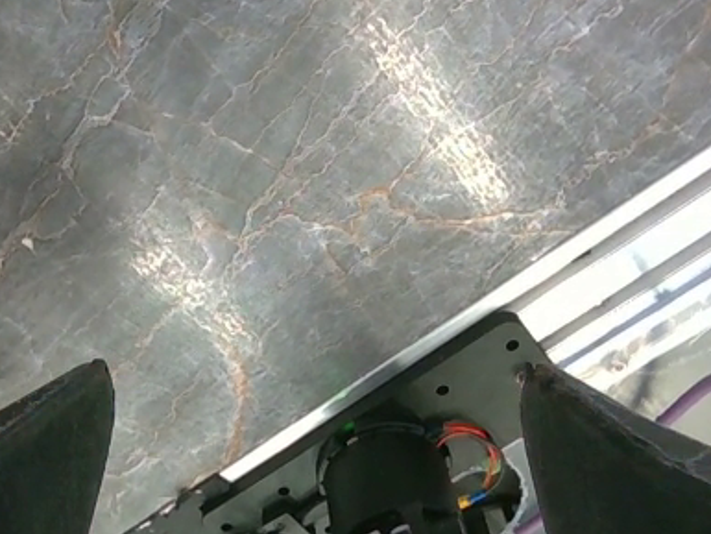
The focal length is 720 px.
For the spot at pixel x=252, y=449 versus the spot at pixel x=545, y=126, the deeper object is the spot at pixel x=252, y=449.
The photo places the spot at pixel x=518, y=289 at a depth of 13.5 in.
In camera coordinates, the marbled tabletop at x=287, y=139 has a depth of 11.6 in.
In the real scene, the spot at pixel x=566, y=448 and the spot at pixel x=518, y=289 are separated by 8.9 in, point to point.
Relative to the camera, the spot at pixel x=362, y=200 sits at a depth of 12.3 in.
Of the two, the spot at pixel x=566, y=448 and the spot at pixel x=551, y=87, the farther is the spot at pixel x=551, y=87.
